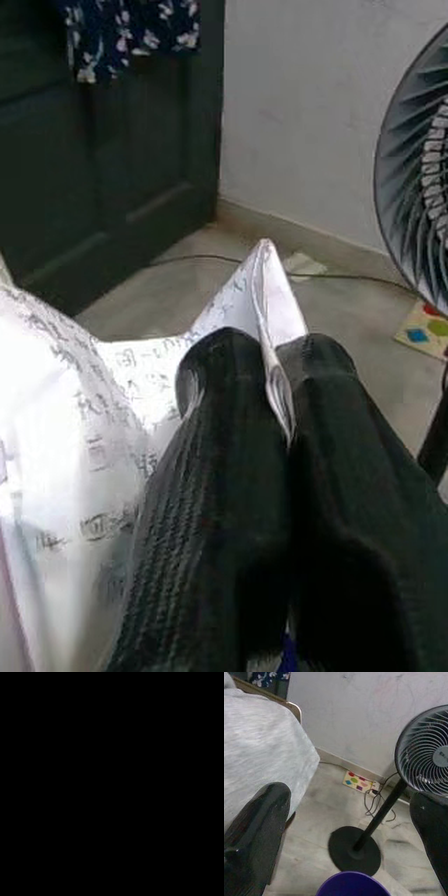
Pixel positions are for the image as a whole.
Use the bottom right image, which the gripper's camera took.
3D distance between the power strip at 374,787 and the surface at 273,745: 128.5 cm
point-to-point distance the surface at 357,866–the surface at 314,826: 29.6 cm
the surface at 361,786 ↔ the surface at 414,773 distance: 86.4 cm
